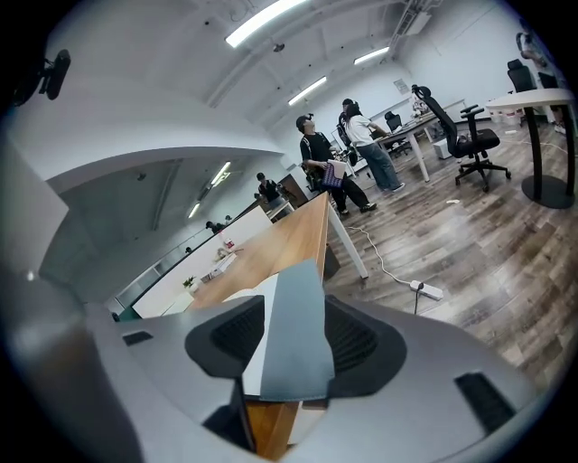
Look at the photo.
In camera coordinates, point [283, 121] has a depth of 158.4 inches.
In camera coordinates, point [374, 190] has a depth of 93.5 inches.
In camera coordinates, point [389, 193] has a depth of 74.6 inches.
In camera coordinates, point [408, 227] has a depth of 42.8 inches.
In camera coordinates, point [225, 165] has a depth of 156.5 inches.
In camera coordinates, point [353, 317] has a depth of 2.6 inches.
